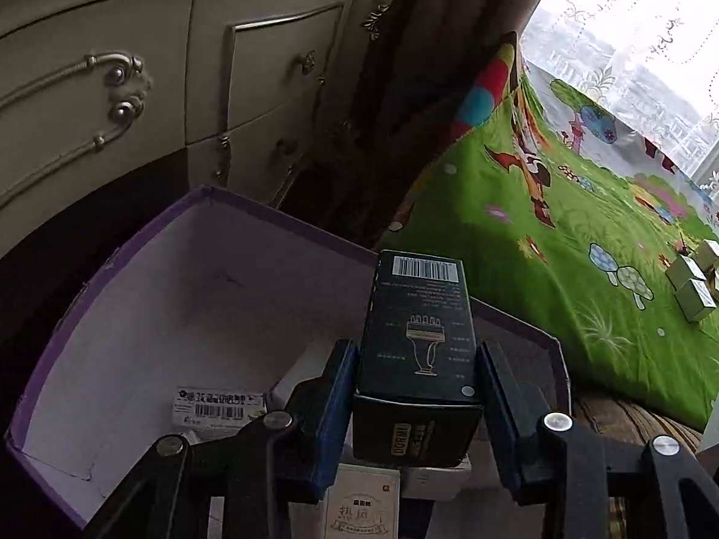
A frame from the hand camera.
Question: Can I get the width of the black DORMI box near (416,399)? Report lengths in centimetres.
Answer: 3.5 cm

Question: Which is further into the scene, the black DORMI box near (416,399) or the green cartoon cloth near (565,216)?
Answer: the green cartoon cloth

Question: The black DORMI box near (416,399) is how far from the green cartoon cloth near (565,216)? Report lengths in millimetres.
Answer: 371 mm

